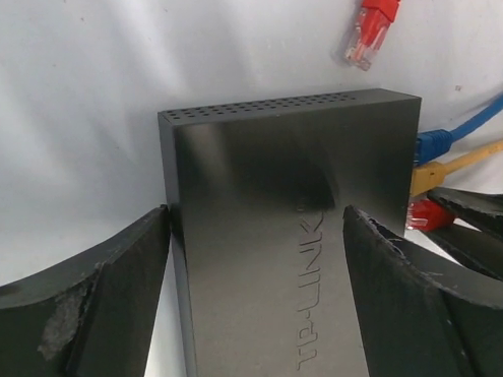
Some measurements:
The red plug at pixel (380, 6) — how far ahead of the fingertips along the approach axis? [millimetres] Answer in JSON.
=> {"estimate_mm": 64}
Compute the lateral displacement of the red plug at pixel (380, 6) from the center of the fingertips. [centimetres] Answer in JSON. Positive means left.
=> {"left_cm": -4.9}
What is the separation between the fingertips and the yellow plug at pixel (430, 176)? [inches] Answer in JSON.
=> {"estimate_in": 3.7}
